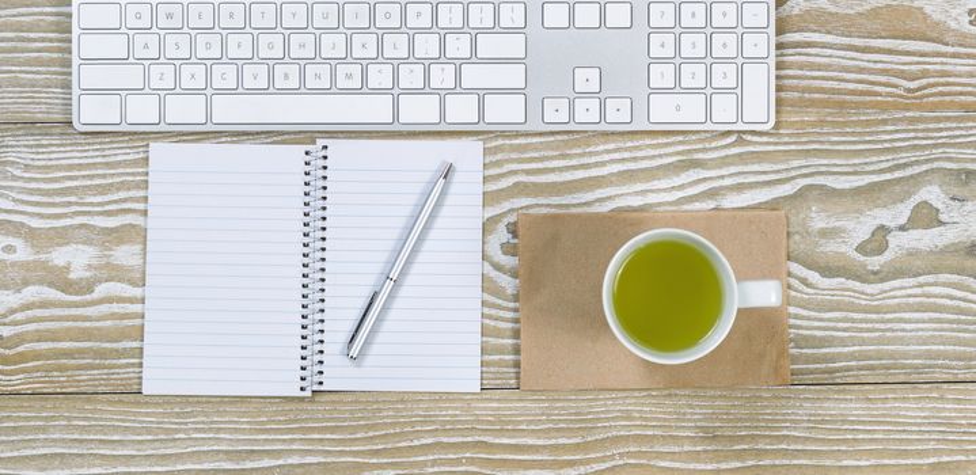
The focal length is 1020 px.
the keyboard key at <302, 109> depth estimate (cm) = 63.3
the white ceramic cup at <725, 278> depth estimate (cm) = 58.7
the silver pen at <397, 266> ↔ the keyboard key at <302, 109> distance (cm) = 11.5
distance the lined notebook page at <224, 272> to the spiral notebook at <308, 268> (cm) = 5.3
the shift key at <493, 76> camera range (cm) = 63.1
